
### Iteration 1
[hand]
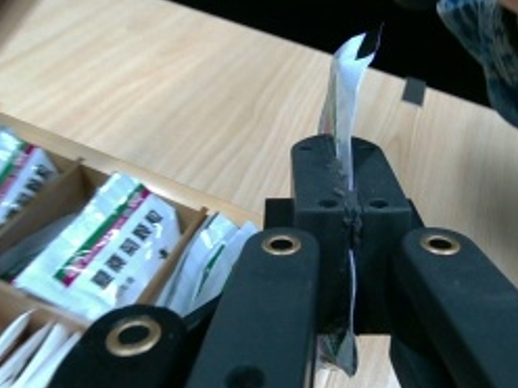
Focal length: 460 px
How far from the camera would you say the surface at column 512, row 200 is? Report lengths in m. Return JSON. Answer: {"answer_m": 0.355}
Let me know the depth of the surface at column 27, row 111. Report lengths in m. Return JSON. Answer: {"answer_m": 0.368}
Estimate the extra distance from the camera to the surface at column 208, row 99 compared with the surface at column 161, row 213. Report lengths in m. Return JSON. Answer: {"answer_m": 0.183}

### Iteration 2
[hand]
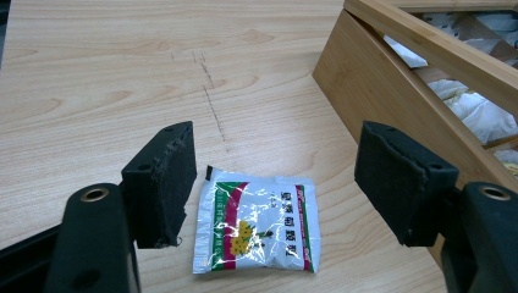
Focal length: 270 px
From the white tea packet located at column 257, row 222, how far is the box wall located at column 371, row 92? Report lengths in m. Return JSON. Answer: {"answer_m": 0.137}
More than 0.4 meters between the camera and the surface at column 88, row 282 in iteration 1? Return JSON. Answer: {"answer": false}
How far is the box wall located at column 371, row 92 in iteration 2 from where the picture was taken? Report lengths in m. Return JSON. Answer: {"answer_m": 0.212}
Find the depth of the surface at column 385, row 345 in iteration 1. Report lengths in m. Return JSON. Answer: {"answer_m": 0.262}
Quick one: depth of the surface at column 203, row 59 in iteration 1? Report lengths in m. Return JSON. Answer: {"answer_m": 0.445}
